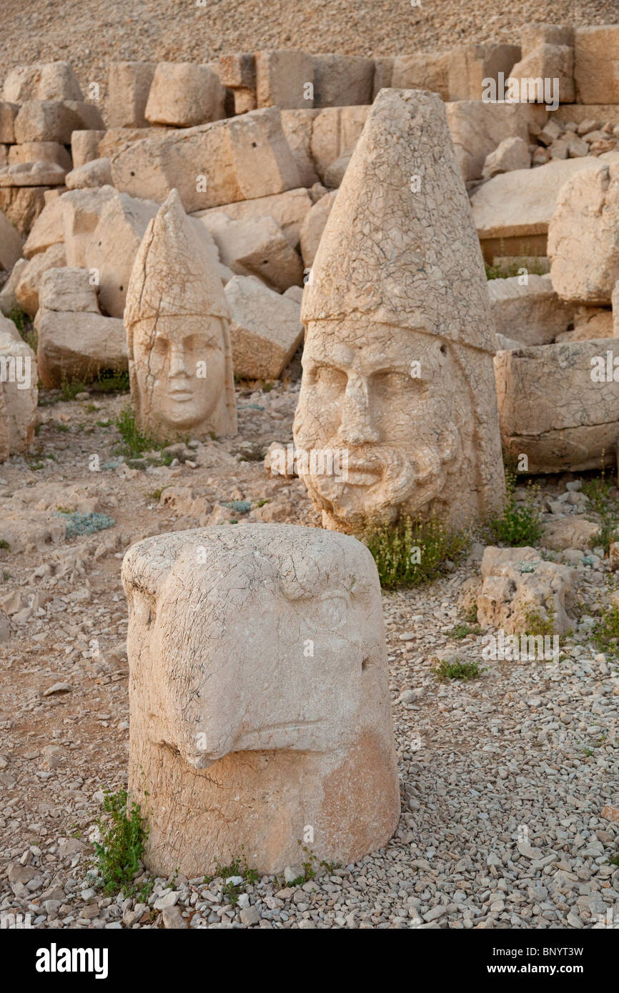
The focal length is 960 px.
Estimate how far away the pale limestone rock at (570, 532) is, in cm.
611.3
